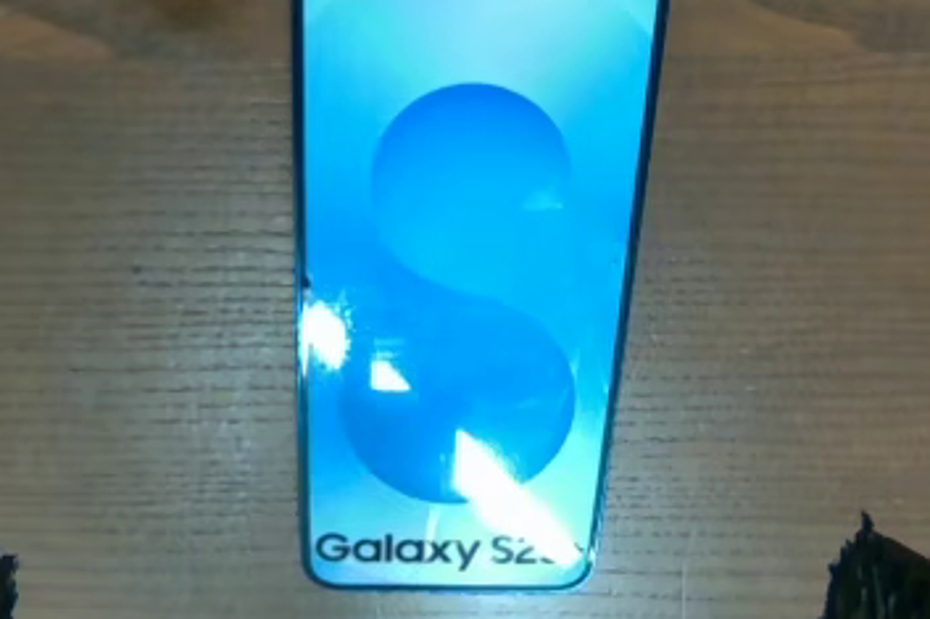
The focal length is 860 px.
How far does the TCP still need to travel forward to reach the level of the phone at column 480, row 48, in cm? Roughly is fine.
10cm
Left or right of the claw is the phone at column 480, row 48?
right
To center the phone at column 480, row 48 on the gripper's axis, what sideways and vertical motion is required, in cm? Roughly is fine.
right by 1cm, up by 4cm
